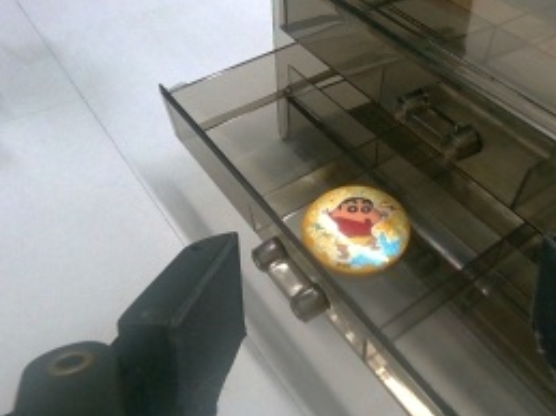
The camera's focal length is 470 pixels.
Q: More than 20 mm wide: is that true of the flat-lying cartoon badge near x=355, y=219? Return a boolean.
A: true
